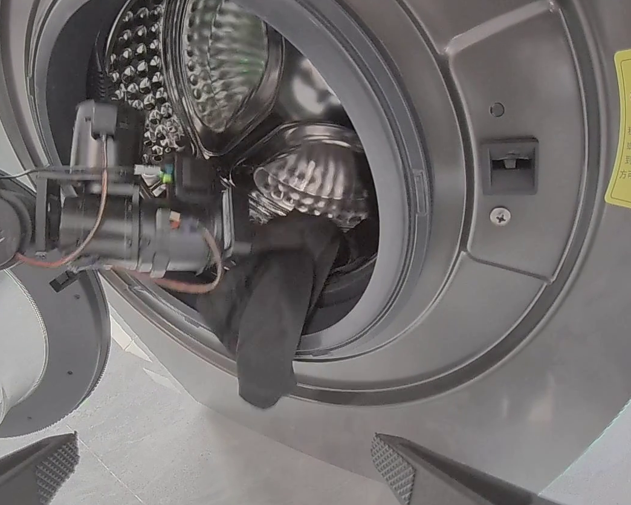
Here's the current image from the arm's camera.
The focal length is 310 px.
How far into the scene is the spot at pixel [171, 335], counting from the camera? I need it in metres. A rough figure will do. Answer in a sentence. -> The spot at pixel [171, 335] lies at roughly 0.37 metres from the camera.
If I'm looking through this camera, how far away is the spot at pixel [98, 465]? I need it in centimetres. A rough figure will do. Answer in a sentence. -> The spot at pixel [98, 465] appears at a camera distance of 49 centimetres.
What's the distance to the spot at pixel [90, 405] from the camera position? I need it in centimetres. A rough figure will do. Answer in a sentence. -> From where the picture was taken, the spot at pixel [90, 405] is about 64 centimetres away.
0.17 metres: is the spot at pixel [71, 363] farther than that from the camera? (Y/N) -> Y.
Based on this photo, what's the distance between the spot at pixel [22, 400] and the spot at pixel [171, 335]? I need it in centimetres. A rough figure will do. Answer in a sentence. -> The estimated distance from the spot at pixel [171, 335] to the spot at pixel [22, 400] is 26 centimetres.
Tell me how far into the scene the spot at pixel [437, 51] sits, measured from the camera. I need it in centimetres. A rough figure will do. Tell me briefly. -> The depth of the spot at pixel [437, 51] is 10 centimetres.
